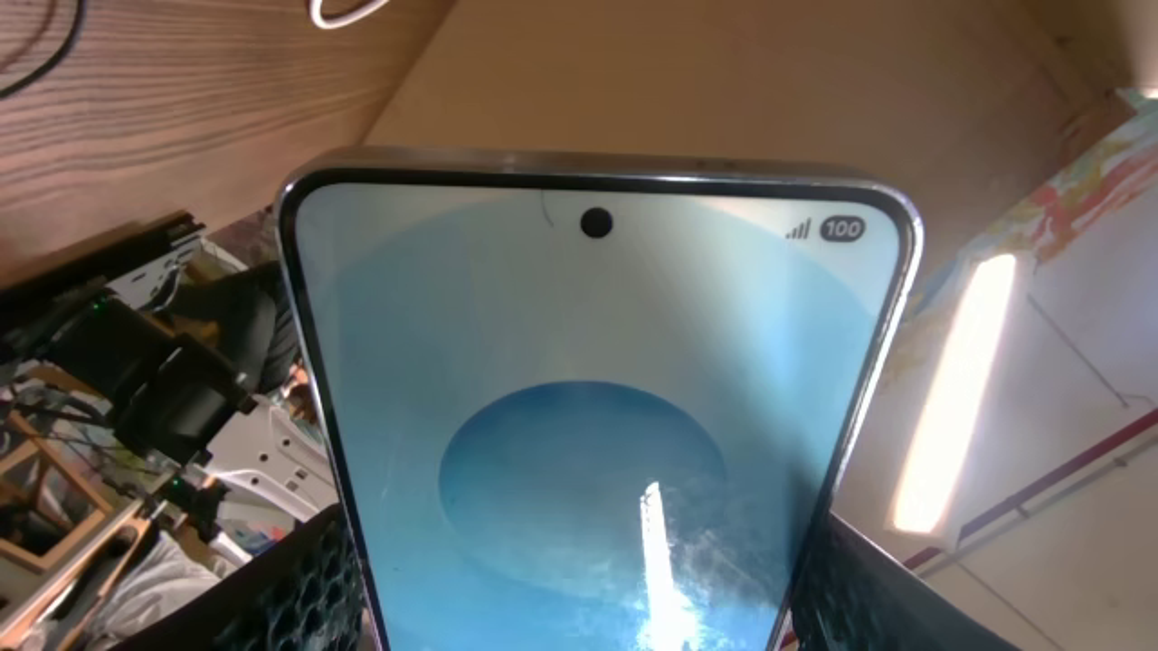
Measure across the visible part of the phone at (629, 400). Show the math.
Actual size ≈ 7.0 cm
Edge pixels: (319, 400), (865, 400)
Apparent size = 865 − 319 = 546 px
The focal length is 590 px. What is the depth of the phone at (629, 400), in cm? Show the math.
Depth = focal length × actual size ÷ apparent size = 590 × 7.0 ÷ 546 = 7.6 cm
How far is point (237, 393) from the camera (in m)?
0.439
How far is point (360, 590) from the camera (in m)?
0.092
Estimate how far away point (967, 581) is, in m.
2.248
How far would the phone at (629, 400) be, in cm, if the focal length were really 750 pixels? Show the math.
Depth = focal length × actual size ÷ apparent size = 750 × 7.0 ÷ 546 = 9.6 cm
